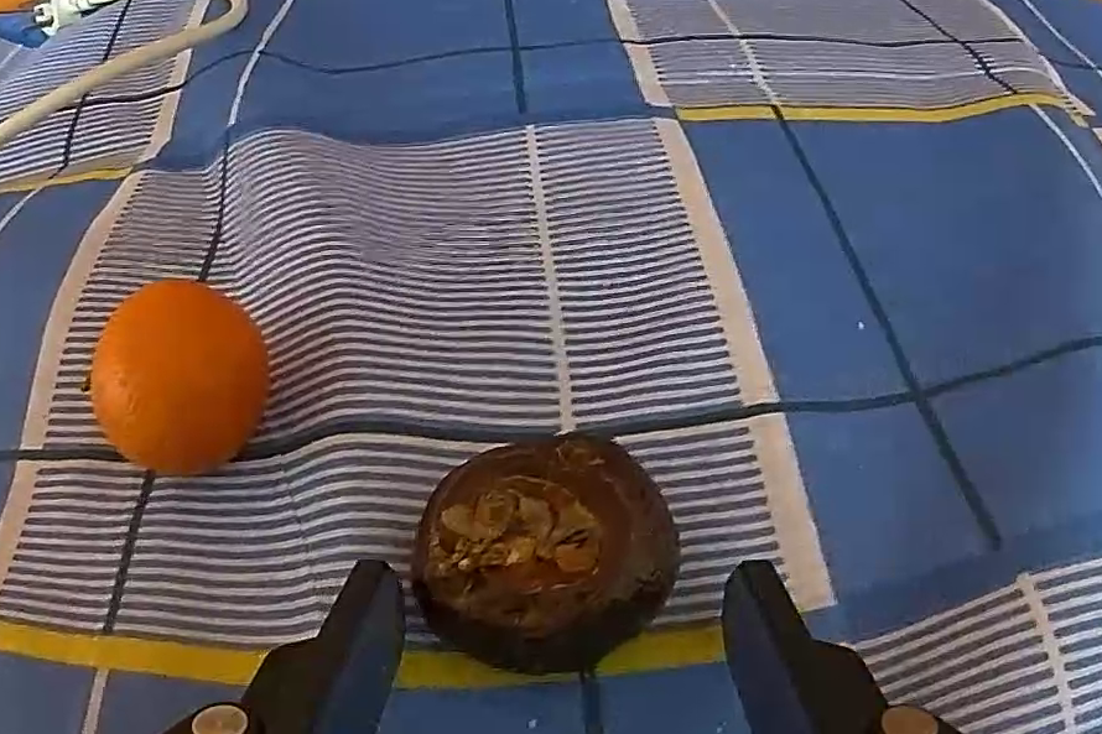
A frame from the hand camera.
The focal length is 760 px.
The dark round fruit at (547, 550) is approximately 4.2 centimetres in width.
Between the blue checked bedcover at (966, 298) and the dark round fruit at (547, 550), the one that lies farther from the camera is the blue checked bedcover.
